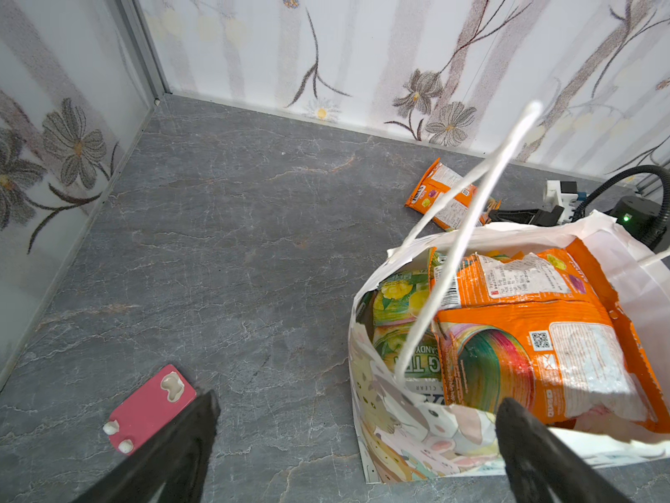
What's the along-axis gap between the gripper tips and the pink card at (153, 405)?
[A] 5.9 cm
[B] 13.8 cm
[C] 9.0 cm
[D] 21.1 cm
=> B
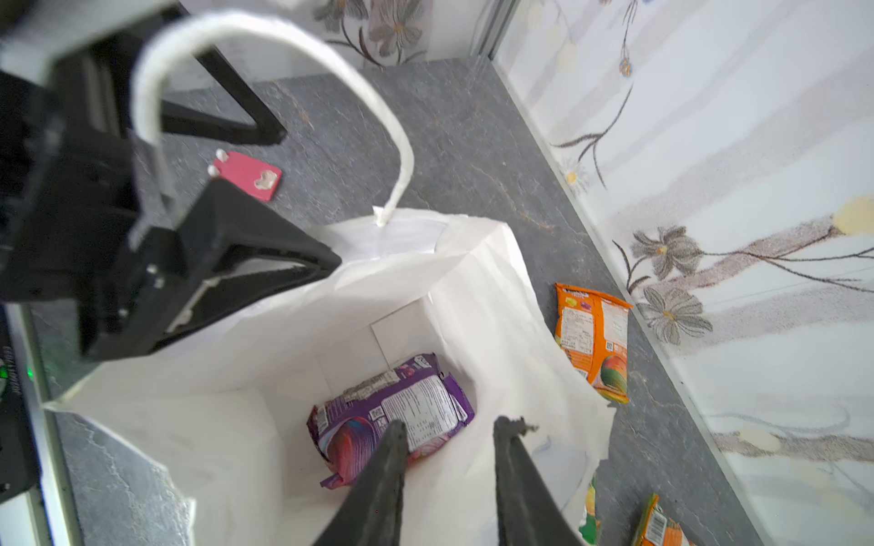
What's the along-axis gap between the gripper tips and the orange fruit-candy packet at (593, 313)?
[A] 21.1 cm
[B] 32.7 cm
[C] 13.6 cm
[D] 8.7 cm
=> B
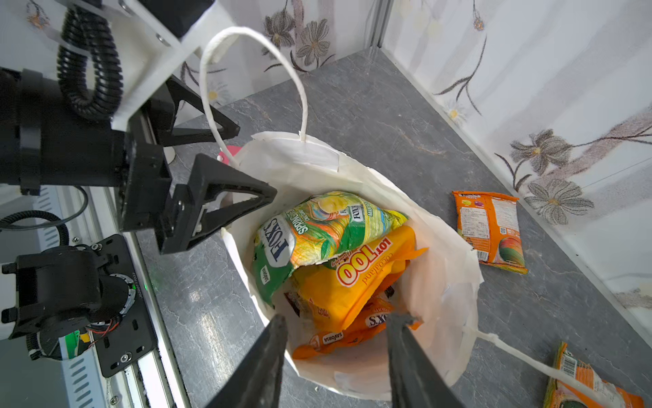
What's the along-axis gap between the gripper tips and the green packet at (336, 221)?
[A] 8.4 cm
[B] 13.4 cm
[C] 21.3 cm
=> B
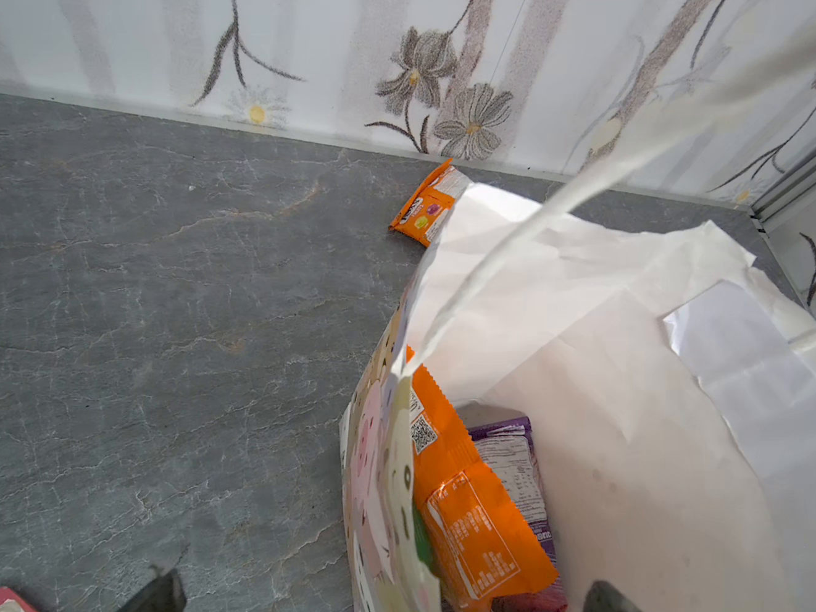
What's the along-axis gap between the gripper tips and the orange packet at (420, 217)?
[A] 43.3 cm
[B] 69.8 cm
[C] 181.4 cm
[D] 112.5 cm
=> A
